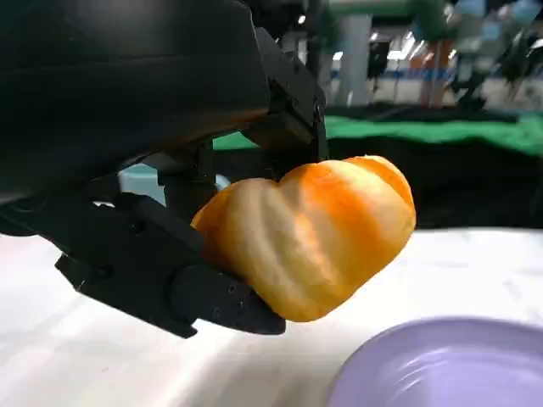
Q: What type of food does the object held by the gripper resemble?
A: Bread
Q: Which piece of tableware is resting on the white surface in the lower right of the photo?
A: Plate
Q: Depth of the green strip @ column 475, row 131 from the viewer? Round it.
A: 65 cm
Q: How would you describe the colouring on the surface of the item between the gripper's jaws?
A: It has orange-brown patches and paler, cream-coloured streaks.
